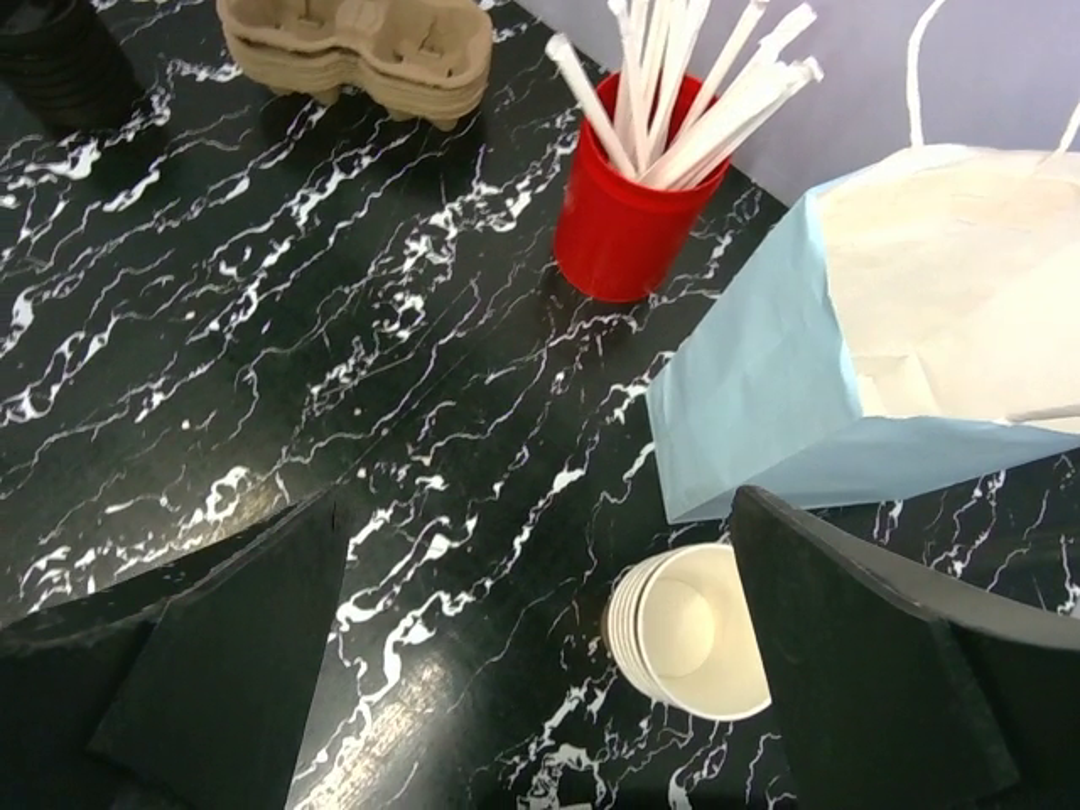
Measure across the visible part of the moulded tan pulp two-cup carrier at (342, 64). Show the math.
Real size: about 20.0 cm
Opposite edges: (238, 64), (488, 64)
Size in pixels = 488 - 238 = 250 px
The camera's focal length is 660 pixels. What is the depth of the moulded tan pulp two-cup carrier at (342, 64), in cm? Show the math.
Depth = focal length * real size / size in pixels = 660 * 20.0 / 250 = 52.8 cm
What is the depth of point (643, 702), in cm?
47.3
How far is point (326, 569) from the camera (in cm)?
13.4
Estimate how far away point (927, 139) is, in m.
0.49
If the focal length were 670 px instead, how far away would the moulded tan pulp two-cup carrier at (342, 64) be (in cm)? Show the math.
Depth = focal length * real size / size in pixels = 670 * 20.0 / 250 = 53.6 cm
